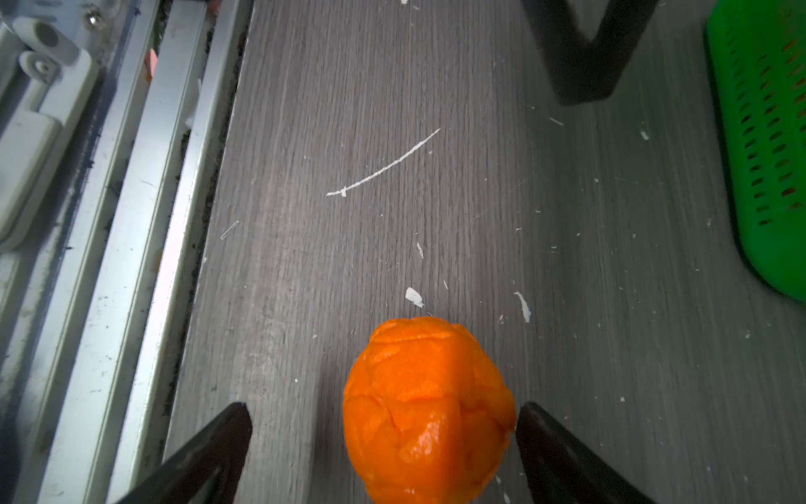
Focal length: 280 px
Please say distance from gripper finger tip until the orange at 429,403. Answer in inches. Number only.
0.7

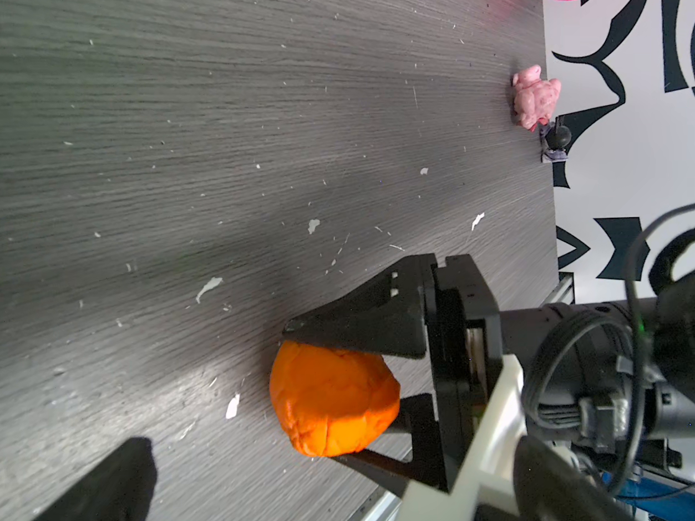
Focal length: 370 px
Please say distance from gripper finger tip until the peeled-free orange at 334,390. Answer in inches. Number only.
2.8

